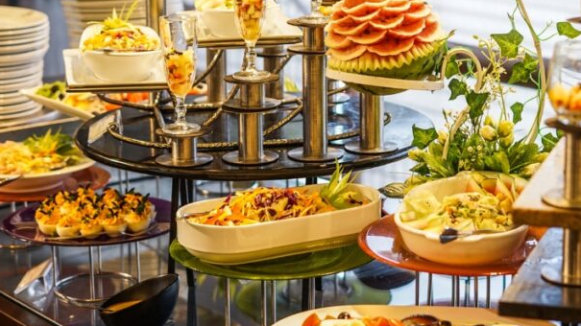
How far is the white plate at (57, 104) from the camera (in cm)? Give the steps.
Endpoints: (23, 88), (88, 119)
Physical size: about 15.9 cm
Apparent size = sqrt((88 - 23)^2 + (119 - 88)^2) = 72 px
Focal length: about 1210 px
Distance from the camera = focal length * physical size / apparent size = 1210 * 15.9 / 72 = 267.2 cm
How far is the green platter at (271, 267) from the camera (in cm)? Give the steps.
Endpoints: (171, 258), (372, 259)
Physical size: about 28.4 cm
Apparent size = sqrt((372 - 171)^2 + (259 - 258)^2) = 201 px
Distance from the camera = focal length * physical size / apparent size = 1210 * 28.4 / 201 = 171.0 cm
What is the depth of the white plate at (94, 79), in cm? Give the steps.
Endpoints: (64, 69), (164, 69)
Physical size: about 17.3 cm
Apparent size = 164 - 64 = 100 px
Distance from the camera = focal length * physical size / apparent size = 1210 * 17.3 / 100 = 209.3 cm
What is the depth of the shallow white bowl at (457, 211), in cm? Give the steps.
Endpoints: (396, 226), (528, 226)
Physical size: about 16.9 cm
Apparent size = 528 - 396 = 132 px
Distance from the camera = focal length * physical size / apparent size = 1210 * 16.9 / 132 = 154.9 cm
